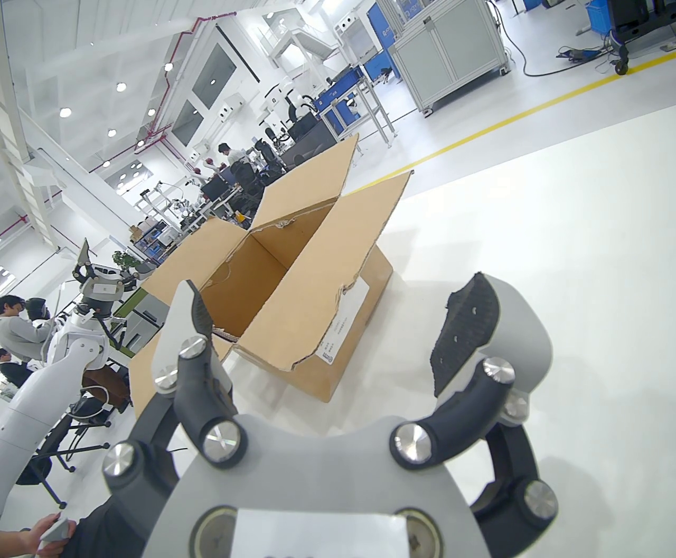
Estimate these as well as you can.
Could you estimate how far the surface at [316, 429] is from the camera? [millimetres] No need to be exact. Digits only.
=> 329
Can you see the box?
=> yes
Say how much deeper the surface at [431, 129] sits than the surface at [553, 123]. [millimetres] No need to be exact. Digits only.
=> 1230
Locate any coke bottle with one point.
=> not in the image
